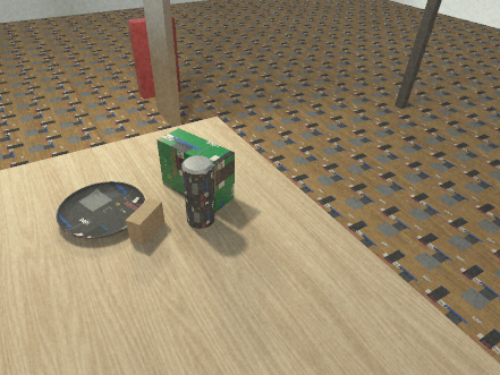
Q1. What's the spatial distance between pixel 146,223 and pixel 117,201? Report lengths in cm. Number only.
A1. 13.6

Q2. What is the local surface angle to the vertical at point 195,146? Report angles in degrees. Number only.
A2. 90

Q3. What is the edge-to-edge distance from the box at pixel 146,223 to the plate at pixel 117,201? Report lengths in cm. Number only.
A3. 0.9

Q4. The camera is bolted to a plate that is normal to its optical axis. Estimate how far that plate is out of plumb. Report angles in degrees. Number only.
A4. 38

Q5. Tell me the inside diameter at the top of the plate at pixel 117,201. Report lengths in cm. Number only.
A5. 15.9

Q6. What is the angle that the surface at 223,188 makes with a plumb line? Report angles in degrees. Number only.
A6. 0

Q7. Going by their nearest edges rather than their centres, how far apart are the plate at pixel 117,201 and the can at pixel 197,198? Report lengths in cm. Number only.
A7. 8.3

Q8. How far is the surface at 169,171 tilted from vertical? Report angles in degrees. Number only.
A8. 0

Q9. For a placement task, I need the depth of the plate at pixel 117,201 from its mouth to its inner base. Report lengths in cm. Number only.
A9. 1.3

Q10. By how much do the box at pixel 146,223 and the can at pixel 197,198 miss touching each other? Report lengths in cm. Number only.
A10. 4.2

